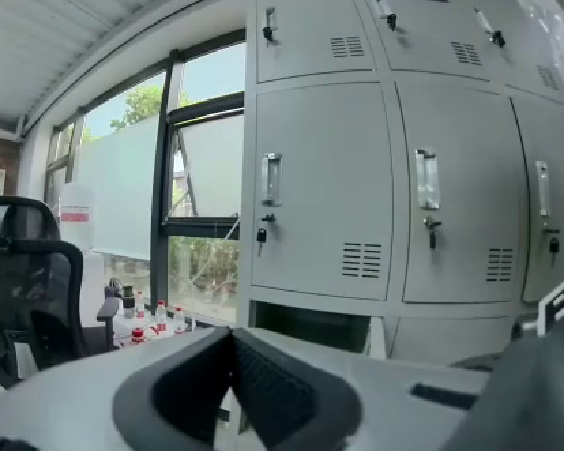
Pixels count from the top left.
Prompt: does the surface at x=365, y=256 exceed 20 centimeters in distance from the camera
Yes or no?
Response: yes

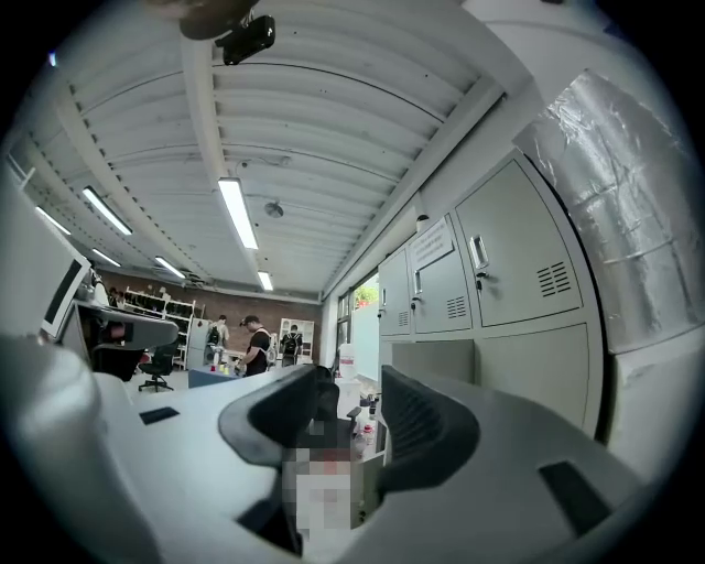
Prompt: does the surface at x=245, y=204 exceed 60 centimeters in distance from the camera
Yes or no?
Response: yes

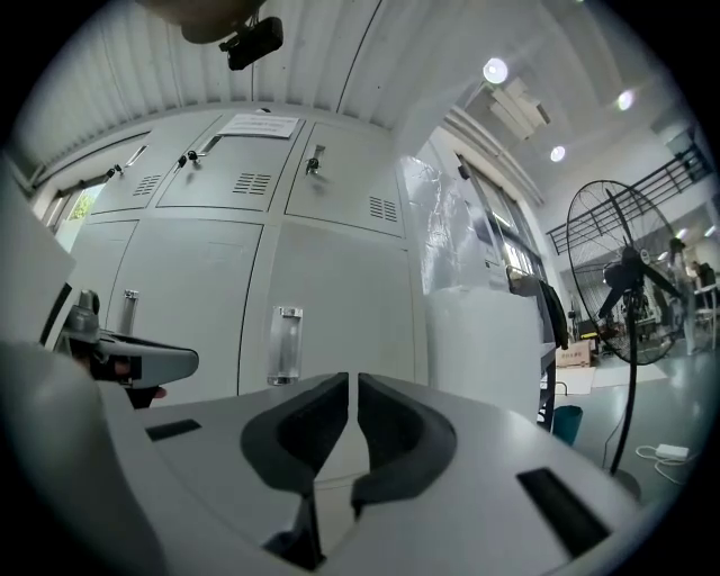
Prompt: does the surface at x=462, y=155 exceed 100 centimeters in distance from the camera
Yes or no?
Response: yes

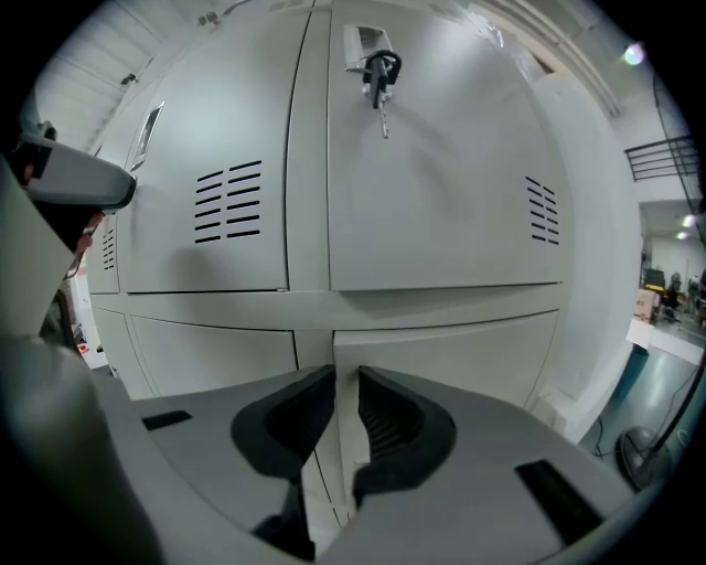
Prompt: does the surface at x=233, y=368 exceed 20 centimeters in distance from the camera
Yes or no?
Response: no

